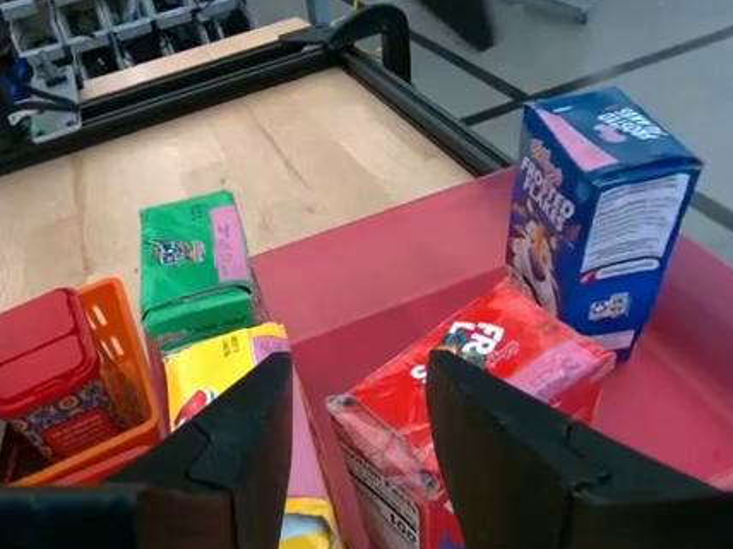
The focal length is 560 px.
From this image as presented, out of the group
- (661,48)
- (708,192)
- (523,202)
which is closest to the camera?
(523,202)

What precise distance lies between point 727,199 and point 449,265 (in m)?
1.565

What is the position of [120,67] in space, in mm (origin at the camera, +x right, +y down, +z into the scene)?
(-875, -738, 1889)

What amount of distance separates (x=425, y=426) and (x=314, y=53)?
1.741ft

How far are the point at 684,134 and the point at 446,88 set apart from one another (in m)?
0.848

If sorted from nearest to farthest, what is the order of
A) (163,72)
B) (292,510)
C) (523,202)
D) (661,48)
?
(292,510) → (523,202) → (163,72) → (661,48)

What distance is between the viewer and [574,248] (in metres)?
0.240

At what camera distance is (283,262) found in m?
0.294

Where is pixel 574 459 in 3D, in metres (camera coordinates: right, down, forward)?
(0.024, 0.021, 0.066)

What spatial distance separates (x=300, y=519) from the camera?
0.423 ft

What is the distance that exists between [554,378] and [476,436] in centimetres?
8.1

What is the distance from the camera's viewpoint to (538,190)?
0.260m

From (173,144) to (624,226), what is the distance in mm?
422

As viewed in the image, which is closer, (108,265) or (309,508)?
(309,508)

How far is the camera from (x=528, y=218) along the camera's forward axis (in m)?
0.276

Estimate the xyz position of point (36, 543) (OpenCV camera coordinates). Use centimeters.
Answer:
(-2.1, 1.7, 3.3)

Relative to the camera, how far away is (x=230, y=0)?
196.1 cm

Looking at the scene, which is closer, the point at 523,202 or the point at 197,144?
the point at 523,202

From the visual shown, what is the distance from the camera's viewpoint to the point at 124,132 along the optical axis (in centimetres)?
54.6

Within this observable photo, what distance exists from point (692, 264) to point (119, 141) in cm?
50.1

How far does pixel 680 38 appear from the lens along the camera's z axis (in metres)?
2.355

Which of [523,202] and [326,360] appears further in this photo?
[326,360]

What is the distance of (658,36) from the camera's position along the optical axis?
239.4cm
